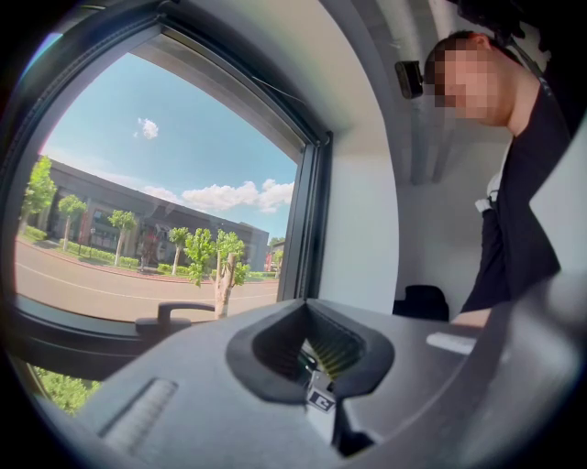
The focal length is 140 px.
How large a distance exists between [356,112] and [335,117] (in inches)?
3.71

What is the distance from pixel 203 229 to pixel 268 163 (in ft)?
1.116

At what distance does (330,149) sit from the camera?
547mm

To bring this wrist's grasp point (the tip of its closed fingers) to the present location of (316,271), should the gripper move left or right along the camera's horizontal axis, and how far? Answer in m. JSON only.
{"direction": "right", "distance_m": 0.052}

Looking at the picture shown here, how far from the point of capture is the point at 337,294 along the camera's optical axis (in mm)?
422

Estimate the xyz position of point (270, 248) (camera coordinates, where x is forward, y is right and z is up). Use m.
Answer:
(0.505, -0.106, -0.057)

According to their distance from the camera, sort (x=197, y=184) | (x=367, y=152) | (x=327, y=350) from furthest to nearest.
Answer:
1. (x=367, y=152)
2. (x=197, y=184)
3. (x=327, y=350)

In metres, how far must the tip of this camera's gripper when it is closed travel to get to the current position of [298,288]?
0.364

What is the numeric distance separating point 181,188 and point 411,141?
124.1cm

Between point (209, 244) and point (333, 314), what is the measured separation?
1.325ft

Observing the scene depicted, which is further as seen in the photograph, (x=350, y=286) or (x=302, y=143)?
(x=302, y=143)

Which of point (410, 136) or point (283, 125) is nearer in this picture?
point (283, 125)

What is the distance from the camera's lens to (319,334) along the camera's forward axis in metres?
0.084

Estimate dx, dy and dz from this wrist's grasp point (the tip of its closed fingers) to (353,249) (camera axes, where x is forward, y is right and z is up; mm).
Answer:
(315, 168, 1)

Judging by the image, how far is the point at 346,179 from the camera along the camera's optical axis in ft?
1.612

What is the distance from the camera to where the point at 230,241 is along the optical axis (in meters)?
0.409

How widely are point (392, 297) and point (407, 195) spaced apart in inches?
47.37

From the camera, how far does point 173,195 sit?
0.958 feet

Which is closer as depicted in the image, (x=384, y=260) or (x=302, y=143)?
(x=384, y=260)

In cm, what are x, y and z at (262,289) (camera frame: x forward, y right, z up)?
(47.6, -13.1, -20.4)

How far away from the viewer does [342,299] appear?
40.8 cm

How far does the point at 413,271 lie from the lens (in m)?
0.953

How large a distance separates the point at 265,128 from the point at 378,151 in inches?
17.69

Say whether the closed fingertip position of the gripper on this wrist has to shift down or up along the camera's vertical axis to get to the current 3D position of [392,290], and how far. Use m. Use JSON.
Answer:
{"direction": "down", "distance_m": 0.110}

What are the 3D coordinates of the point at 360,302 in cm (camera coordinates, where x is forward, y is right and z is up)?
(37.4, 18.9, -21.2)

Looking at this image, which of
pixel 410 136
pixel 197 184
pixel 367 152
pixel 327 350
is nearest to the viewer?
pixel 327 350

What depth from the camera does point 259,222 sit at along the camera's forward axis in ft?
1.577
